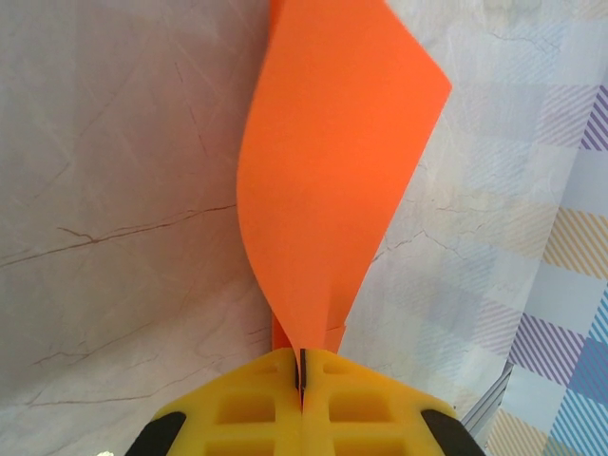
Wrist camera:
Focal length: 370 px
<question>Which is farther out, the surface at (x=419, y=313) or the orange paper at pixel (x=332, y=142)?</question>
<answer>The surface at (x=419, y=313)</answer>
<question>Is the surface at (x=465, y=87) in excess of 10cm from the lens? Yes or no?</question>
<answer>Yes</answer>
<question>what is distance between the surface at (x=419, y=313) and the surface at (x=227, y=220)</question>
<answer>17.3cm</answer>
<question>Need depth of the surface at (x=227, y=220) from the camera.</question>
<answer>10.9cm</answer>
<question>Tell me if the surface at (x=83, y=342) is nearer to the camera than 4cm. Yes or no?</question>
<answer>No</answer>
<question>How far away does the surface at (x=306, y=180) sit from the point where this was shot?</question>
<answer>12.5cm</answer>
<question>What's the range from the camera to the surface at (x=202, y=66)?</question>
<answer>9.0cm</answer>
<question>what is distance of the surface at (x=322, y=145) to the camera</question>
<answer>12.6cm</answer>
